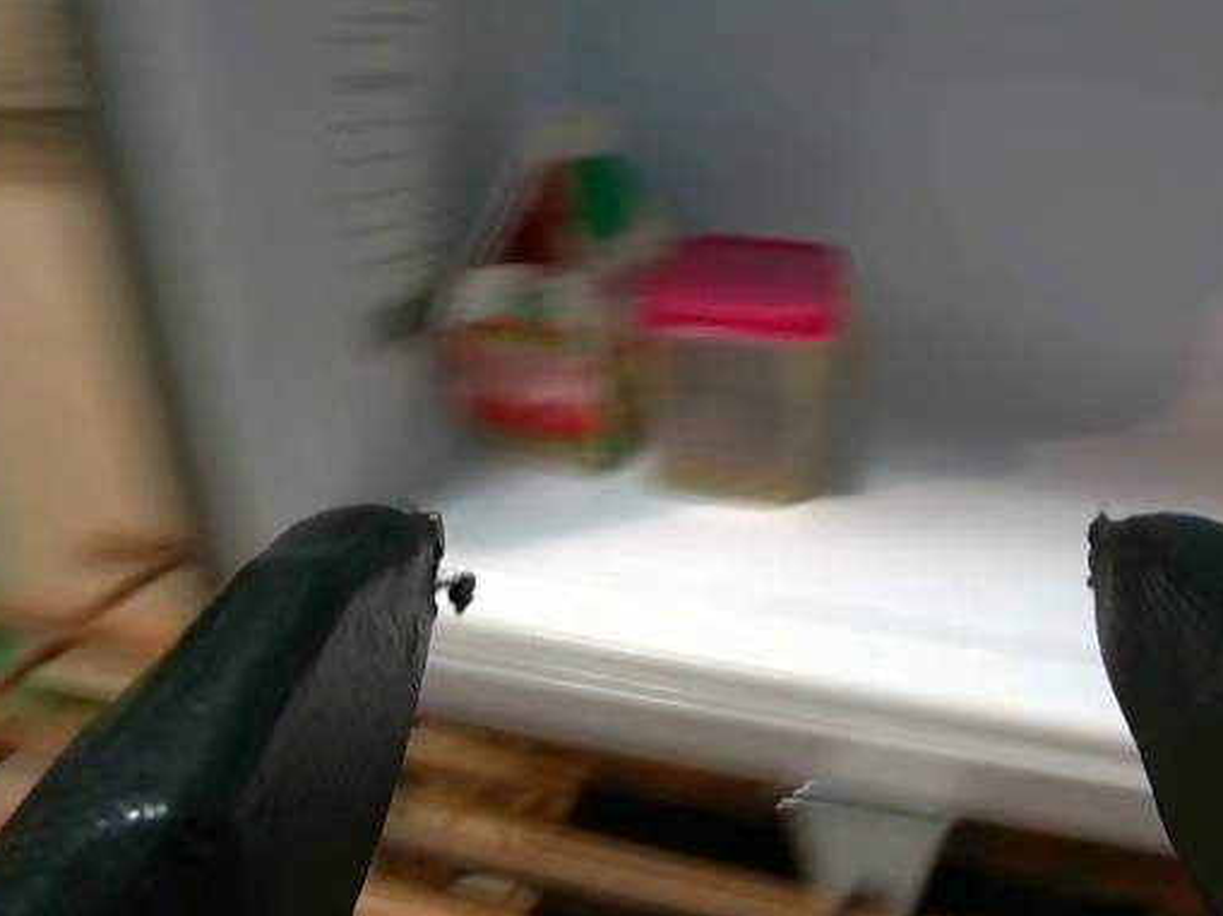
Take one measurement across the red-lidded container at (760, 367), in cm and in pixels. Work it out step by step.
True span ≈ 6.1 cm
Edges: (649, 367), (846, 367)
Span in pixels = 846 - 649 = 197 px
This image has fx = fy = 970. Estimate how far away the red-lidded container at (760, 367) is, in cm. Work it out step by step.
Distance = focal length * true span / span in pixels = 970 * 6.1 / 197 = 30.0 cm
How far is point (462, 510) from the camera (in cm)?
29.4
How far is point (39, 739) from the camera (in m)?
0.26
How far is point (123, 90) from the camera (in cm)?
20.6
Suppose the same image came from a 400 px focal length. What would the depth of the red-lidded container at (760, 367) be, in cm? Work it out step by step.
Distance = focal length * true span / span in pixels = 400 * 6.1 / 197 = 12.4 cm
